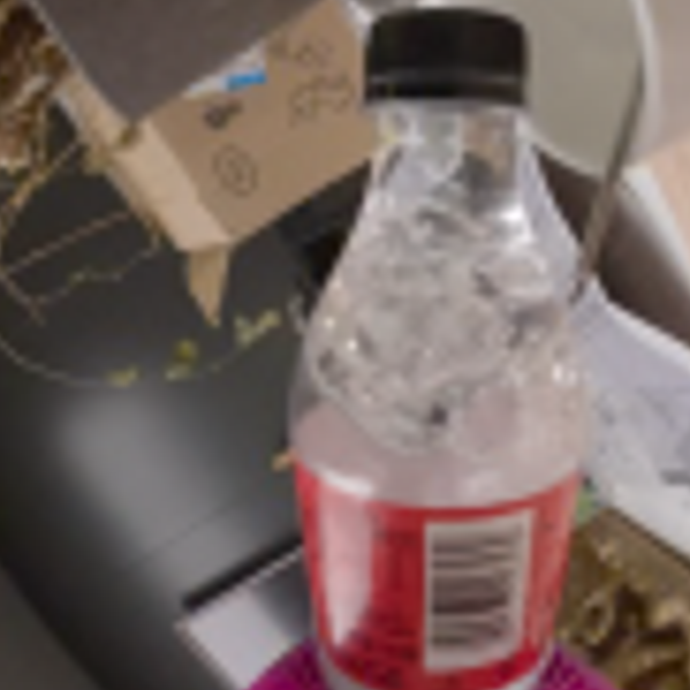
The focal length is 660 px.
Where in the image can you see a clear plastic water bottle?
(435, 413)

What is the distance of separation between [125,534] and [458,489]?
8.540 ft

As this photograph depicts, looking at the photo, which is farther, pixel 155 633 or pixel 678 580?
pixel 155 633

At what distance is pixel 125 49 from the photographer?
275 millimetres

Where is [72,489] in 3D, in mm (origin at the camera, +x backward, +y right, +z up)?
(-2398, -1084, -540)

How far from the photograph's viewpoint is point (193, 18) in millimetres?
284

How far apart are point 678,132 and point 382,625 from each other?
10.0 centimetres

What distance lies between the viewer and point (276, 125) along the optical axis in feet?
2.017

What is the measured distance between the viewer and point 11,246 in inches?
89.65

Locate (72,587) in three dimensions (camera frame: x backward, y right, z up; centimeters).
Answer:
(-246.6, -117.0, -97.8)

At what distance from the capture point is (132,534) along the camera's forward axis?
243.0 centimetres

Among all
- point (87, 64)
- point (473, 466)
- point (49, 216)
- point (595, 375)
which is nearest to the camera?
point (473, 466)

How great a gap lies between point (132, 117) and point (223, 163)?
0.968 ft

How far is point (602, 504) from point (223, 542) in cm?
197.2

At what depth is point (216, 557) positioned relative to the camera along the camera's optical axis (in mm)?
2448

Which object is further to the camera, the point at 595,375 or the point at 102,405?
the point at 102,405

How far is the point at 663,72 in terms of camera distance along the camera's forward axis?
0.089 m

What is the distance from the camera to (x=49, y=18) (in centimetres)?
24.2
